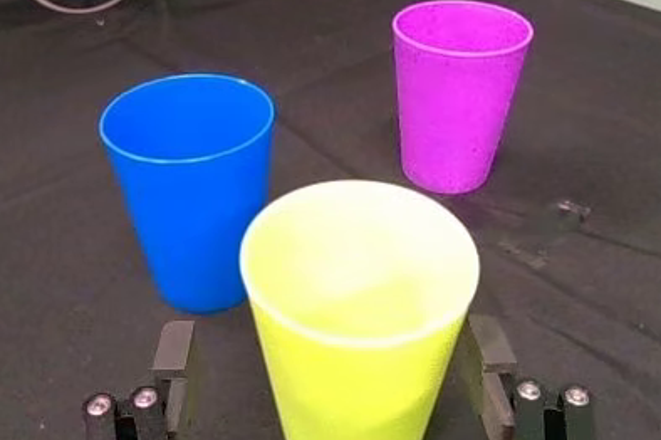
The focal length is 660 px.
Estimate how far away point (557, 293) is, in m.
0.271
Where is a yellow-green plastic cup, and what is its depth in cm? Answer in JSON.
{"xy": [358, 269], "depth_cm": 20.8}
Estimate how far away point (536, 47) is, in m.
0.471
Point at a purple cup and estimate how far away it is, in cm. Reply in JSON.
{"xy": [452, 135], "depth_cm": 30.3}
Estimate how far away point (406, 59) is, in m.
0.298
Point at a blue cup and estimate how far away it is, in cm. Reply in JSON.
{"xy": [187, 136], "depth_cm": 28.0}
